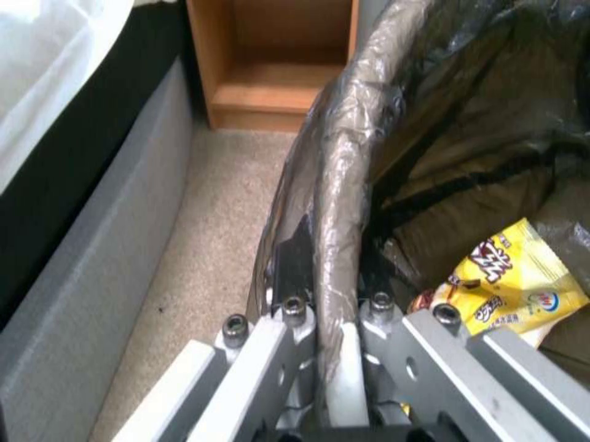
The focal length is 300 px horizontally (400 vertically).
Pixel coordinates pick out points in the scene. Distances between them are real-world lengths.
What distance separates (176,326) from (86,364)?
152 mm

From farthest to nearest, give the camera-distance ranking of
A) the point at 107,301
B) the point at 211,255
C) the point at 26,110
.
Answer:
1. the point at 211,255
2. the point at 107,301
3. the point at 26,110

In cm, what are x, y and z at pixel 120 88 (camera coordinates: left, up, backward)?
(30.4, 17.8, -52.3)

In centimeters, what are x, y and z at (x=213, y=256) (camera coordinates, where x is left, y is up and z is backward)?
(17.7, -5.5, -66.0)

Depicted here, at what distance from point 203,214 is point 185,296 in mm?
171

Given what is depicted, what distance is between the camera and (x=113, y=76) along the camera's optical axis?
49.8 cm

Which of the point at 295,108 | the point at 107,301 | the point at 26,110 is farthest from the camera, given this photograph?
the point at 295,108

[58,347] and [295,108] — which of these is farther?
[295,108]

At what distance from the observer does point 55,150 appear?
40.1cm

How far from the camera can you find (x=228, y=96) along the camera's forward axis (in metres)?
0.871

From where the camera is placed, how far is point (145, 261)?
0.598 metres

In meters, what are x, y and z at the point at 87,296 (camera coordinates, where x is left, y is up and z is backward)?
(0.312, -0.083, -0.450)

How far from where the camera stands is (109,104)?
0.497 meters

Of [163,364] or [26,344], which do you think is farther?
[163,364]

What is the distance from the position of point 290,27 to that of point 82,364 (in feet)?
2.992

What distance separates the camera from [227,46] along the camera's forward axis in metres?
0.941

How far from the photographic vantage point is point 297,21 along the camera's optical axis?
995 millimetres

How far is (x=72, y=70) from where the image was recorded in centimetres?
37.3

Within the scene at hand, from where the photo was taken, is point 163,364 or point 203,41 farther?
point 203,41

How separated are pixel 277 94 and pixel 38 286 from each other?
65.8 cm

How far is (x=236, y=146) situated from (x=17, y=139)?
0.558 m

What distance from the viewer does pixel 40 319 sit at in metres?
0.386

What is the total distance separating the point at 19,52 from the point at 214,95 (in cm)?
58.2
